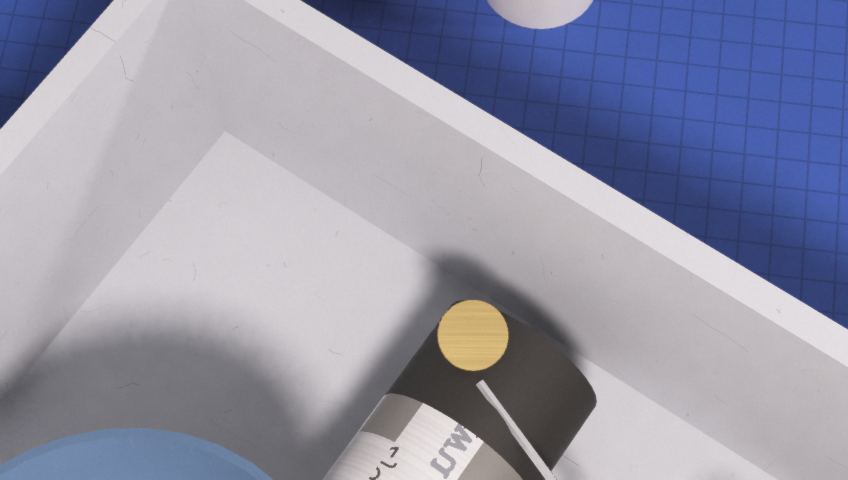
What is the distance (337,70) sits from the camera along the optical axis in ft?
1.856

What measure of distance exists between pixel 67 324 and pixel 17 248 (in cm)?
7.4

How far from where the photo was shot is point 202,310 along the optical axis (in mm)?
649

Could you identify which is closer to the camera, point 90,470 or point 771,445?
point 90,470

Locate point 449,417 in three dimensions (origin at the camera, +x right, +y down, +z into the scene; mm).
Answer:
(8, 57, 569)

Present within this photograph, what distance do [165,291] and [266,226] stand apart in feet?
0.145

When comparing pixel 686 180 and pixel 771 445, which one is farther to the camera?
pixel 686 180

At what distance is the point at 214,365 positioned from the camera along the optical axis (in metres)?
0.641

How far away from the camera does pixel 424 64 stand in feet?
2.272

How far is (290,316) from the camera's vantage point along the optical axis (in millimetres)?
648

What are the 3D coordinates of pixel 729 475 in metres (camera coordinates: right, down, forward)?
(0.106, 0.082, 0.622)

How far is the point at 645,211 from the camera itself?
1.754 feet

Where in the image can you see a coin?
(472,335)

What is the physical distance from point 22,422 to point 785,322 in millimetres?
275

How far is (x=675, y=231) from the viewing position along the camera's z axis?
20.94 inches

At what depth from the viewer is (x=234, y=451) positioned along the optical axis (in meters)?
0.628

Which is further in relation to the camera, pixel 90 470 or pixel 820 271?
pixel 820 271

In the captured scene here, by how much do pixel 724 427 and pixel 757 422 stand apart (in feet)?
0.077
